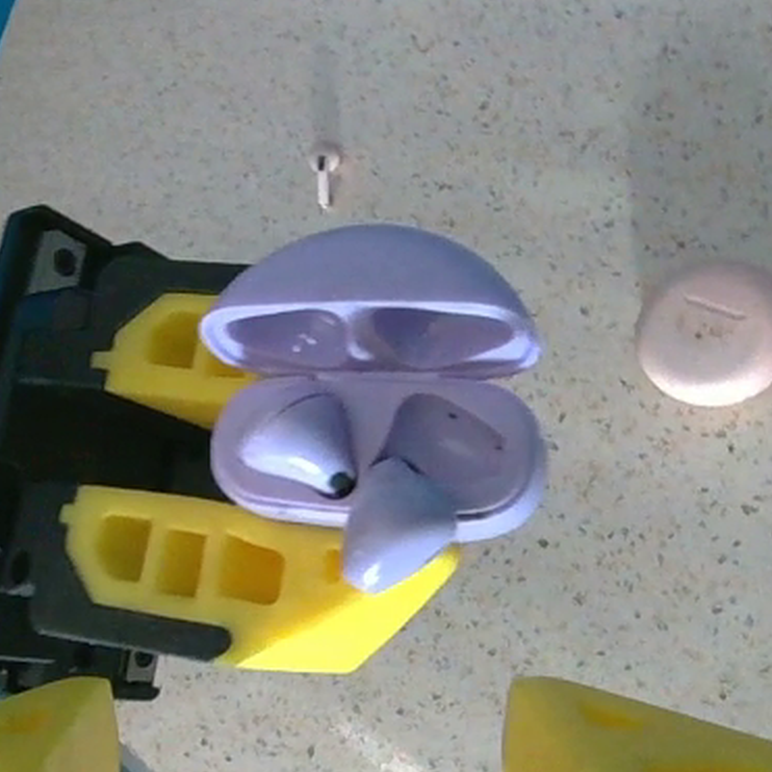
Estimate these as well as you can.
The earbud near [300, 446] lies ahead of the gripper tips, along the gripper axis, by 3.2 cm.
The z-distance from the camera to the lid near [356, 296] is 10.6 cm.
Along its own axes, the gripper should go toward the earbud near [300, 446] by 0.1 cm left and 1.8 cm up.
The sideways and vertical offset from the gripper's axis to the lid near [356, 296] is 0.6 cm right and 3.9 cm up.
